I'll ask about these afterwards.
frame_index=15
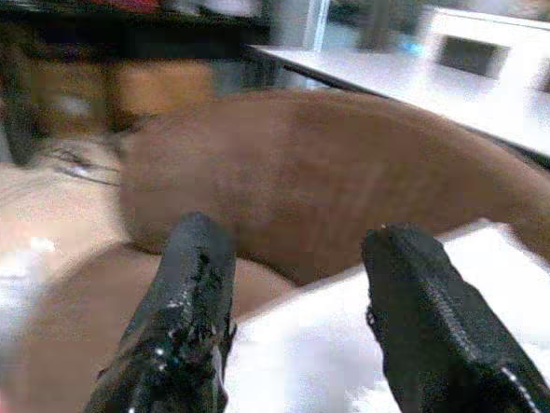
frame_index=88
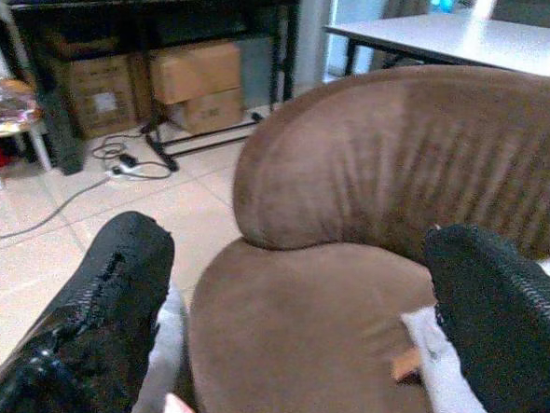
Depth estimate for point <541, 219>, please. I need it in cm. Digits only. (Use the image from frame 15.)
51.3
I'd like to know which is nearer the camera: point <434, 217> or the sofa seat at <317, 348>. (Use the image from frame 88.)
sofa seat at <317, 348>
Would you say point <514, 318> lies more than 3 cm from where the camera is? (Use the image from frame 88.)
Yes.
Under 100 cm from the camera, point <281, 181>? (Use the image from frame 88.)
Yes.
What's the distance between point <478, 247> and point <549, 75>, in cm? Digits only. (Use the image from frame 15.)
107.0
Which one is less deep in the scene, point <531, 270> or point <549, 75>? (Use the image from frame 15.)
point <531, 270>
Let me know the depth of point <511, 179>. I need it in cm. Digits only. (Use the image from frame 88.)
66.4
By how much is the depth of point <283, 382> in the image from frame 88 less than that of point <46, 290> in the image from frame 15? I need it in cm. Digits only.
21.8
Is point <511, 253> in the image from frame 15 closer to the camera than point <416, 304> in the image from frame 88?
Yes.
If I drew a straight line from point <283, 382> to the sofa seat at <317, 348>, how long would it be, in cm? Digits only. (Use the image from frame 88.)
7.5
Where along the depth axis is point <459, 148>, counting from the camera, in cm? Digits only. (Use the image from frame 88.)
71.0
